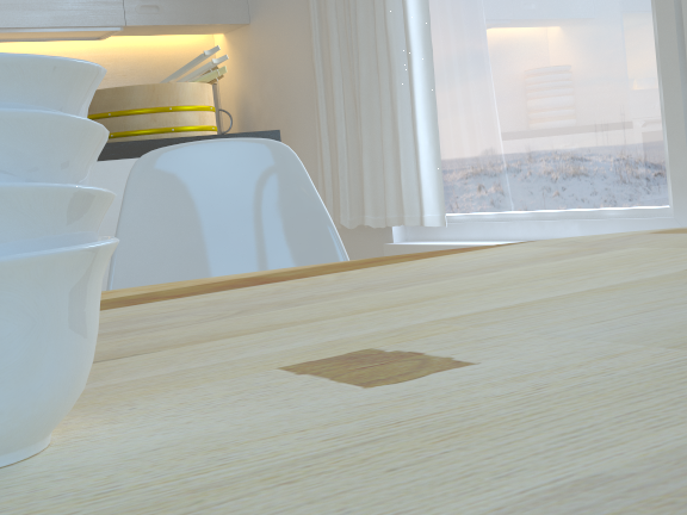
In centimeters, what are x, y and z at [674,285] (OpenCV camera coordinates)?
(23, 2, 73)

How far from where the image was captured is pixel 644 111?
3049 millimetres

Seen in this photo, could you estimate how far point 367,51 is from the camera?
151 inches

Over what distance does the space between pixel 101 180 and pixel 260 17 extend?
2513 millimetres

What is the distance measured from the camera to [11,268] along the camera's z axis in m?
0.37

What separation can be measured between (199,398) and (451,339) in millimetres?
163

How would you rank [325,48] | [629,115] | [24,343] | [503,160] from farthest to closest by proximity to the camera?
[325,48]
[503,160]
[629,115]
[24,343]

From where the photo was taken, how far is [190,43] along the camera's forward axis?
5.03 meters

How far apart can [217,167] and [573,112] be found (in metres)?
1.90

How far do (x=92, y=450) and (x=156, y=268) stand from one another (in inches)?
46.5

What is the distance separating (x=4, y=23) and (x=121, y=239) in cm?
294

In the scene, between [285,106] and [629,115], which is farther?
[285,106]

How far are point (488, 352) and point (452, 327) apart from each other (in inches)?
3.7

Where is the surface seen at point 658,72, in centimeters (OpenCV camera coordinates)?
(88, -52, 297)

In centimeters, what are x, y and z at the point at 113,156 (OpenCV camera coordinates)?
(-52, -23, 235)

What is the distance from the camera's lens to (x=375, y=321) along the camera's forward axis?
70 cm

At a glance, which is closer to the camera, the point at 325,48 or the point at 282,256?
the point at 282,256

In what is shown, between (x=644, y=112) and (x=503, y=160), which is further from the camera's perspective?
(x=503, y=160)

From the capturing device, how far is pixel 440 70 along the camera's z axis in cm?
380

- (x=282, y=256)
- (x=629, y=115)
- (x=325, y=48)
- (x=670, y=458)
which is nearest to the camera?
(x=670, y=458)

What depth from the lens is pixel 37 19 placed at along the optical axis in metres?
4.24

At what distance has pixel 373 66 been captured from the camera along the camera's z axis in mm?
3819

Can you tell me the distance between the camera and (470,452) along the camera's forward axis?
36cm
